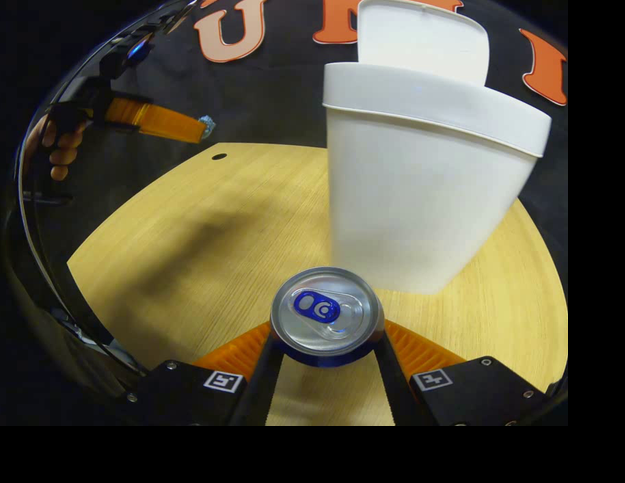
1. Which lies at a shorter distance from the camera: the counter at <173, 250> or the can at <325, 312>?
the can
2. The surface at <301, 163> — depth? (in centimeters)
54.3cm
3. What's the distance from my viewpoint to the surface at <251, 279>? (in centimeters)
29.1cm
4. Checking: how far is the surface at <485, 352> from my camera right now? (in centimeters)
12.2cm
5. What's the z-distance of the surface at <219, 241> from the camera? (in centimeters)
36.3cm
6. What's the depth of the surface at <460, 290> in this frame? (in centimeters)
20.9cm
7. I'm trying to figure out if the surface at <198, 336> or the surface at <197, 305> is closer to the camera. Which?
the surface at <198, 336>
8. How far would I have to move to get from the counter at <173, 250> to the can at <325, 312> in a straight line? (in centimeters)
33.3cm
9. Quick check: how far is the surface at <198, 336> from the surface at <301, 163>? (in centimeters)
47.5cm
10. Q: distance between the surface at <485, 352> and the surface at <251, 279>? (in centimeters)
34.1cm
